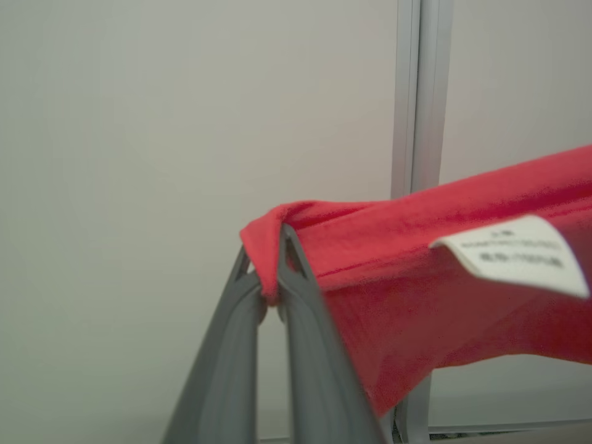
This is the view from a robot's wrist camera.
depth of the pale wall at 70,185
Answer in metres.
About 0.431 metres.
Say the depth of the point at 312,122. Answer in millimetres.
About 416 millimetres.
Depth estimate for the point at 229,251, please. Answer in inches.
About 18.3 inches.
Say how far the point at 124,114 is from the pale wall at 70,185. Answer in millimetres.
About 141 millimetres.
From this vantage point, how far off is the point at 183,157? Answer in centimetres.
About 42.5 centimetres.
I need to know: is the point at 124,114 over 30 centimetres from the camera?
Yes.
